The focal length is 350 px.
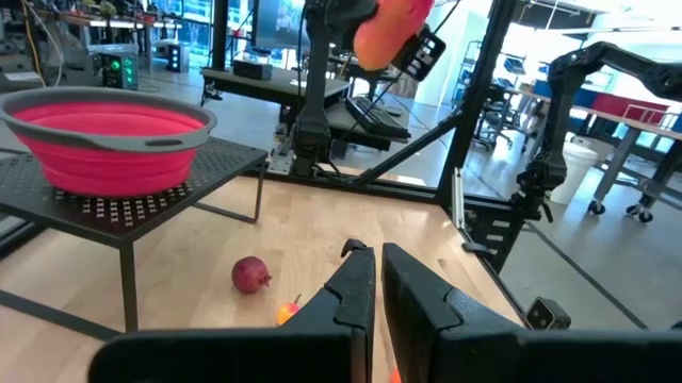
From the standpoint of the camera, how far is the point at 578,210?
3576 mm

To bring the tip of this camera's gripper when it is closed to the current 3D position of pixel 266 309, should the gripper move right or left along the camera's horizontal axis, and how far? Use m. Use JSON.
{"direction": "left", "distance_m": 0.109}

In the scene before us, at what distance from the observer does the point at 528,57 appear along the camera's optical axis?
4.57 m

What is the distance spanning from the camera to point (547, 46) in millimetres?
4477

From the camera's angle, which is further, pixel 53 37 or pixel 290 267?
pixel 53 37

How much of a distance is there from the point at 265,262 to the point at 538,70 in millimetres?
5142

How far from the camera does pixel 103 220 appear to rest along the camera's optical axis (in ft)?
1.05

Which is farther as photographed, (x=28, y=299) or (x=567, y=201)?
(x=567, y=201)

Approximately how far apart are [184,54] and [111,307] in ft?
16.80

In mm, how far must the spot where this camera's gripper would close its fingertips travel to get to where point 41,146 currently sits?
338

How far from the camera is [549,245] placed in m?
2.68

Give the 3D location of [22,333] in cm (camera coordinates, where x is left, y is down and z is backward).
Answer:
(32.8, 14.2, -34.9)

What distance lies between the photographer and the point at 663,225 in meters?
3.65

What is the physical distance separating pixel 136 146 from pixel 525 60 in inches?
208.87

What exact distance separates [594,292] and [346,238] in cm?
229.3

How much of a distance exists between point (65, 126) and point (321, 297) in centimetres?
46.9

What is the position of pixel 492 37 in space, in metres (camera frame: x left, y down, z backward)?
(-0.310, -0.327, -0.712)

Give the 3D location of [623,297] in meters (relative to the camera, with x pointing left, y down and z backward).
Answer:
(-1.810, 0.663, -2.202)

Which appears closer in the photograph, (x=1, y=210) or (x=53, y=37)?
(x=1, y=210)

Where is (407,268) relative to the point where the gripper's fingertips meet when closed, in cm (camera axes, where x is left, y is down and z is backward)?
(-0.6, -0.1, 2.4)

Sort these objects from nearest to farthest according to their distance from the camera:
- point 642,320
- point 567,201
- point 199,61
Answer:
point 642,320 < point 567,201 < point 199,61

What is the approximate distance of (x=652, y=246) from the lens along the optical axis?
304.2 centimetres

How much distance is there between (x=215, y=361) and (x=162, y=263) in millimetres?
518

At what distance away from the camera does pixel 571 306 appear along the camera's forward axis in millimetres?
2001

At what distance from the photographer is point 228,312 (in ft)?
1.40

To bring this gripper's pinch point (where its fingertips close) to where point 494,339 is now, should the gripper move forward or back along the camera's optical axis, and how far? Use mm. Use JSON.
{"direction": "back", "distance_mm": 69}

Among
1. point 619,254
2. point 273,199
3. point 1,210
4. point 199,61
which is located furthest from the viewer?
point 199,61
